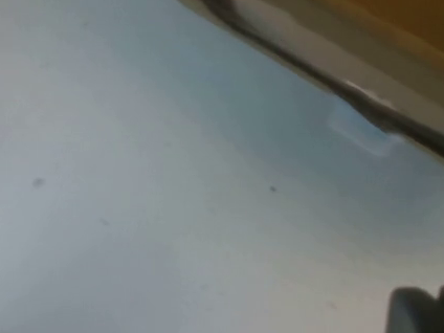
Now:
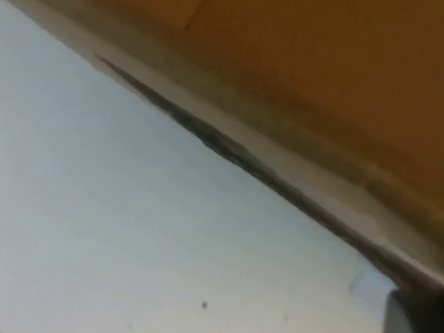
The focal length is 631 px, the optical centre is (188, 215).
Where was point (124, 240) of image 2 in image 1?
[202, 145]
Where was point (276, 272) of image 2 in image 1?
[331, 160]
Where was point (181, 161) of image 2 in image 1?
[251, 83]
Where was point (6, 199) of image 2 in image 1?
[106, 122]
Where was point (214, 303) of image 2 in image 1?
[277, 187]
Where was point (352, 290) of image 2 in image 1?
[396, 168]
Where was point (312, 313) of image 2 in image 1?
[361, 188]
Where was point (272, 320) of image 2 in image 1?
[327, 197]
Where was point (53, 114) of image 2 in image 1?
[145, 56]
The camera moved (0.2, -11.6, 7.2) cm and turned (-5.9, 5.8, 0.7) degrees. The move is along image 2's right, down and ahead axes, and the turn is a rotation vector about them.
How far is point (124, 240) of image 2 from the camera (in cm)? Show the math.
Same point in image 1: (202, 145)
Lens distortion: small
With the camera's turn undone = (202, 145) rotated by (5.9, -5.8, -0.7) degrees = (136, 78)
Shift in y = 78 − 240 = -162 px
Pixels from centre = 78 − 215 = -137 px
Depth = (focal length × move down − pixels from centre × move ahead) ÷ shift = (631 × (-11.6) − (-137) × 7.2) ÷ (-162) = (-7319.6 − (-986.4)) ÷ (-162) = -6333.2 ÷ (-162) = 39.1 cm
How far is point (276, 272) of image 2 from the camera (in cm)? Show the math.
Same point in image 1: (331, 160)
Lens distortion: small
With the camera's turn undone = (331, 160) rotated by (5.9, -5.8, -0.7) degrees = (266, 94)
Shift in y = 94 − 272 = -178 px
Pixels from centre = 94 − 215 = -121 px
Depth = (focal length × move down − pixels from centre × move ahead) ÷ shift = (631 × (-11.6) − (-121) × 7.2) ÷ (-178) = (-7319.6 − (-871.2)) ÷ (-178) = -6448.4 ÷ (-178) = 36.2 cm
